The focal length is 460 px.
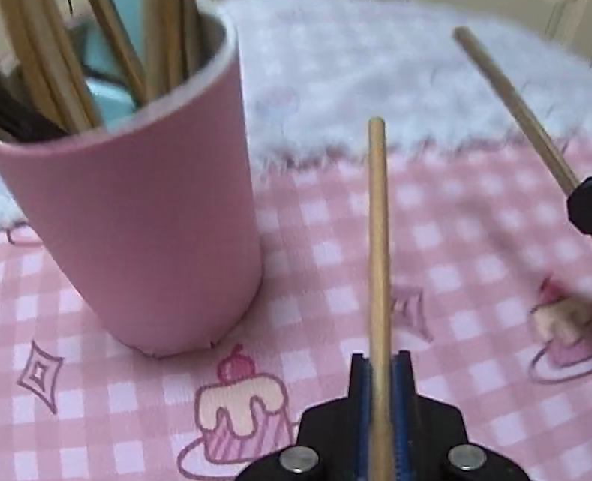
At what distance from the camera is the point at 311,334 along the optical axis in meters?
0.185

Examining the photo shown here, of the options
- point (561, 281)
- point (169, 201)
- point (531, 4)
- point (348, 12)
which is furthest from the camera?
point (531, 4)

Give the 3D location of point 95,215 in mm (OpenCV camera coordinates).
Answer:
(-52, -6, 111)

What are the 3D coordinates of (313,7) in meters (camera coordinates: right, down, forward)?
(0.008, -0.188, 0.340)

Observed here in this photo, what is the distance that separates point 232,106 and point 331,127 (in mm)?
135

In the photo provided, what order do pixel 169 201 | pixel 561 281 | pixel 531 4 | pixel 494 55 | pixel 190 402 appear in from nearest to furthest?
1. pixel 169 201
2. pixel 190 402
3. pixel 561 281
4. pixel 494 55
5. pixel 531 4

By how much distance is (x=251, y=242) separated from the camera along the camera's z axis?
0.176m

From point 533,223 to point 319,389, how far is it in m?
0.139

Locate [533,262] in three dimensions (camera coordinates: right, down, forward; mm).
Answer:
(114, 10, 202)

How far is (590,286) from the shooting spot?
19.3 centimetres

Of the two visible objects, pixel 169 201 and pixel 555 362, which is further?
pixel 555 362

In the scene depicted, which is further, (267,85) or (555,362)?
(267,85)

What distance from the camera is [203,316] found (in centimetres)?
16.7

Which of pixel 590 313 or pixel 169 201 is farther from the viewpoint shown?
pixel 590 313

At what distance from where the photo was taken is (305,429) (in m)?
0.091

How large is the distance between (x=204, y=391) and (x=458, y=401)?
9.9 cm

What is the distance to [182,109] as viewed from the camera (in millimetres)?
102

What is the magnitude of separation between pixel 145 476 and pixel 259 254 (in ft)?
0.331

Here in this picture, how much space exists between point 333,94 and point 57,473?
0.247 meters

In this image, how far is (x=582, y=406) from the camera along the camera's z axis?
6.24 inches

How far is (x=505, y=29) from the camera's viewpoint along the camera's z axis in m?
0.335

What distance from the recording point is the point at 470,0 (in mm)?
648

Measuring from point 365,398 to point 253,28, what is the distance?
299 millimetres
